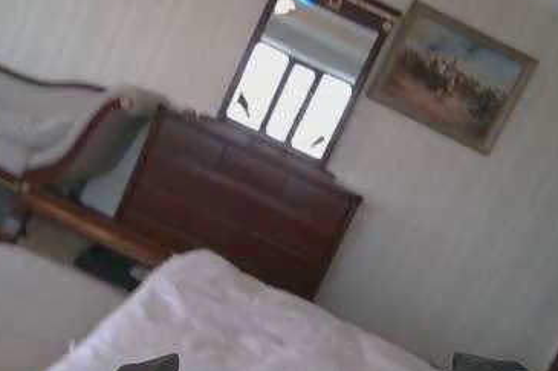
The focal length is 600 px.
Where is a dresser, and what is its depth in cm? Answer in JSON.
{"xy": [210, 185], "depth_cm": 313.3}
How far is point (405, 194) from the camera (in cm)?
357.5
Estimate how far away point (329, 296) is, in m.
3.682
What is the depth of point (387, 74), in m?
3.466
